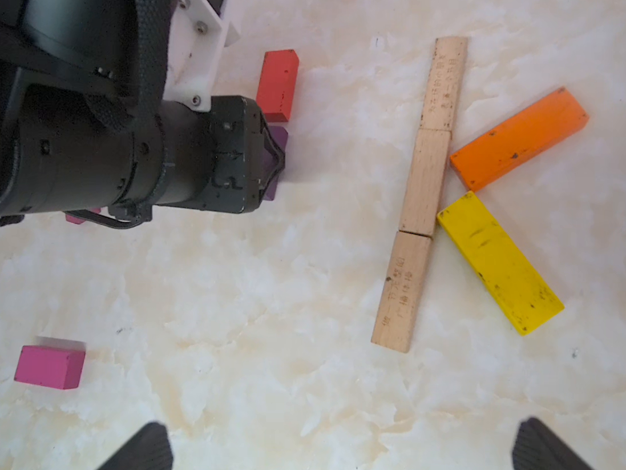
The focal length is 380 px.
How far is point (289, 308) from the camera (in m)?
0.30
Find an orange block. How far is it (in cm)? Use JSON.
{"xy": [553, 117], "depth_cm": 26.6}
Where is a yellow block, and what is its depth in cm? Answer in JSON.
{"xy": [508, 274], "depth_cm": 24.8}
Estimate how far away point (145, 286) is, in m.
0.34
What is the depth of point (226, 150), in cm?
23.2
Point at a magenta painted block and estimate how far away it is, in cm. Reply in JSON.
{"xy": [48, 365], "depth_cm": 33.5}
